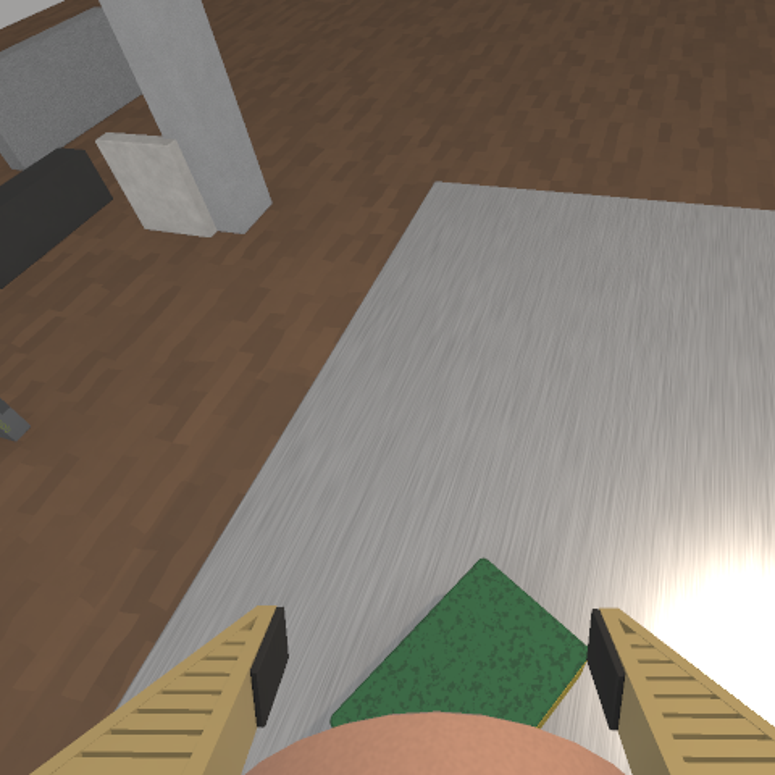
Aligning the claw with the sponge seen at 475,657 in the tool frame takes 1.6 centimetres to the right and 7.5 centimetres down.
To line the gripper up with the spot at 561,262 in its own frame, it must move 6.7 centimetres up.
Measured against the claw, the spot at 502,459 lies right.
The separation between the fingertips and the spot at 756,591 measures 20.8 centimetres.
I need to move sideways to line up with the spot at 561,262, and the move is 10.0 centimetres to the right.
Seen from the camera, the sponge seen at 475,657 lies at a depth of 22.9 centimetres.
